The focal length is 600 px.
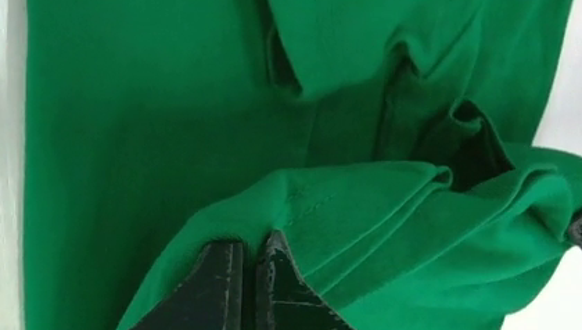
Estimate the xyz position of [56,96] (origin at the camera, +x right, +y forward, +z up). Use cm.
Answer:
(-6.4, 15.9, 1.9)

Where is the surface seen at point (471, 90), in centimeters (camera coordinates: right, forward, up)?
(7.6, 26.1, 3.2)

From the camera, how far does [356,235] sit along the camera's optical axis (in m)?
0.168

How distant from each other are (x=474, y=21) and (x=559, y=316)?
301 mm

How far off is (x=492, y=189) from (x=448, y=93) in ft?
0.186

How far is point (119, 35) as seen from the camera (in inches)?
6.39

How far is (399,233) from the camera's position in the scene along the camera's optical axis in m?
0.185

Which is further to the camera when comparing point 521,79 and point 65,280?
point 521,79

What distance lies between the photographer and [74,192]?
0.171 m

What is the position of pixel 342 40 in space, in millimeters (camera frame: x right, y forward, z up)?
(17, 204, 42)

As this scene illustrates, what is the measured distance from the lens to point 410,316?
26.1 cm

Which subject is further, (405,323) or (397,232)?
(405,323)

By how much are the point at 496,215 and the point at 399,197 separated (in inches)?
2.39

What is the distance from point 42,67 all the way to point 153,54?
31 millimetres

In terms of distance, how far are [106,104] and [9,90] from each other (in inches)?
1.02

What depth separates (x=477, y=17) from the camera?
0.241 metres

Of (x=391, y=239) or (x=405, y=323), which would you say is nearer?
(x=391, y=239)

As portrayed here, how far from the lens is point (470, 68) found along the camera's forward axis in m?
0.249

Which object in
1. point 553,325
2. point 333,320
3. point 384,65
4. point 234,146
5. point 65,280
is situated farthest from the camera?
point 553,325

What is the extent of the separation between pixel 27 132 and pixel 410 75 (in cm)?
14.0

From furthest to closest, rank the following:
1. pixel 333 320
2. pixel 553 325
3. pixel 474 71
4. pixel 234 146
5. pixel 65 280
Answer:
pixel 553 325, pixel 474 71, pixel 234 146, pixel 65 280, pixel 333 320

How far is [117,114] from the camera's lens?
170mm

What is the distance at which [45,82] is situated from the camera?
6.13 inches
